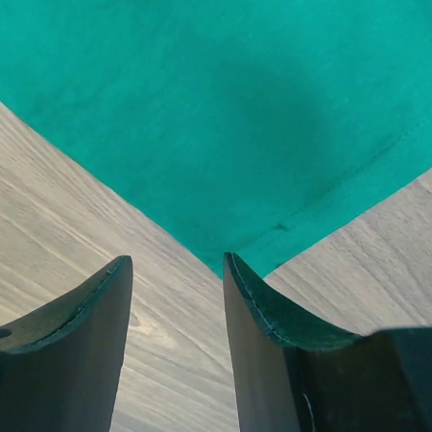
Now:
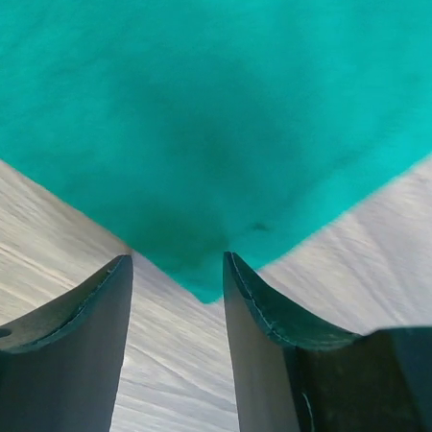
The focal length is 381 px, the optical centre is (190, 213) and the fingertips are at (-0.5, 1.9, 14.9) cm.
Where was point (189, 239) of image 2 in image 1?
[223, 236]
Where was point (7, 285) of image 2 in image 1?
[82, 268]
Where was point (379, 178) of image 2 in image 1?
[387, 188]
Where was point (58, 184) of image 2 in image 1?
[123, 189]
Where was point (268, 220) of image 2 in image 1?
[289, 222]
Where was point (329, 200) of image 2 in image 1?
[342, 206]
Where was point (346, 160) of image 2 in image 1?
[358, 171]
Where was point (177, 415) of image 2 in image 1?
[216, 403]
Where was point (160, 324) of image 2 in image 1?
[202, 312]
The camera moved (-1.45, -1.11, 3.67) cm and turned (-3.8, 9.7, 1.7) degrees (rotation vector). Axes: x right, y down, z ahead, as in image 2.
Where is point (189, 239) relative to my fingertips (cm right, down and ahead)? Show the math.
Match in image 1: (223, 236)
Lens distortion: small
With the camera's turn undone = (223, 236) rotated by (3.8, -9.7, -1.7) degrees = (159, 211)
Disparity in x = 159 − 189 = -30 px
Pixels from centre = 159 − 190 = -31 px
Depth = (focal length × move right − pixels from centre × move ahead) ÷ disparity = (381 × (-1.45) − (-31) × 3.67) ÷ (-30) = (-552.45 − (-113.77)) ÷ (-30) = -438.68 ÷ (-30) = 14.6 cm
Right of the camera = (x − centre x) × depth ÷ focal length = (189 − 190) × 14.6 ÷ 381 = 0.0 cm
Down from the camera = (y − centre y) × depth ÷ focal length = (239 − 213) × 14.6 ÷ 381 = 1.0 cm
From the fingertips = (right, down, depth) − fingertips = (0.0, 1.0, 14.6) − (-0.5, 1.9, 14.9) = (0.5, -0.9, -0.3) cm
If I closed now, would that point be between the fingertips? yes
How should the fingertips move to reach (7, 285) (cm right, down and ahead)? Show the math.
Match in image 1: (82, 268)
Lens distortion: small
With the camera's turn undone = (82, 268) rotated by (3.8, -9.7, -1.7) degrees = (11, 249)
Disparity in y = 249 − 285 = -36 px
Pixels from centre = 249 − 213 = 36 px
Depth = (focal length × move down − pixels from centre × move ahead) ÷ disparity = (381 × (-1.11) − 36 × 3.67) ÷ (-36) = (-422.91 − 132.12) ÷ (-36) = -555.03 ÷ (-36) = 15.4 cm
Right of the camera = (x − centre x) × depth ÷ focal length = (7 − 190) × 15.4 ÷ 381 = -7.4 cm
Down from the camera = (y − centre y) × depth ÷ focal length = (285 − 213) × 15.4 ÷ 381 = 2.9 cm
From the fingertips = (right, down, depth) − fingertips = (-7.4, 2.9, 15.4) − (-0.5, 1.9, 14.9) = (-6.9, 1.0, 0.5) cm
If I closed now, would that point be between the fingertips? no
